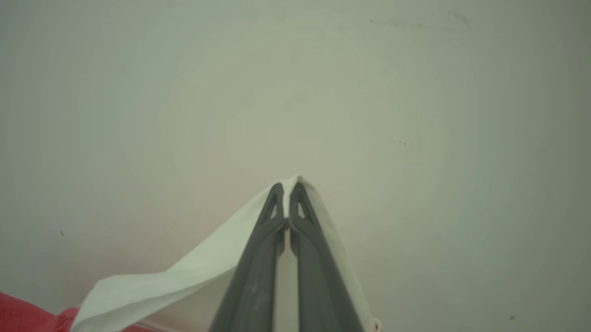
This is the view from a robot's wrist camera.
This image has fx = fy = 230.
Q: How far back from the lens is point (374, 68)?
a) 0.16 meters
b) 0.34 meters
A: b
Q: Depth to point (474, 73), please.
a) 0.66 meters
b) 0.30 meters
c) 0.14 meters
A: b
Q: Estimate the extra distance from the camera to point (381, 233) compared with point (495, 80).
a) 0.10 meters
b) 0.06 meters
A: a
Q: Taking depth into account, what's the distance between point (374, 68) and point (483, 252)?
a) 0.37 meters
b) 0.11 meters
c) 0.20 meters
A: a
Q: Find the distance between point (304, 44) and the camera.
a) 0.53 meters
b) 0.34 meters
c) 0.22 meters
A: b
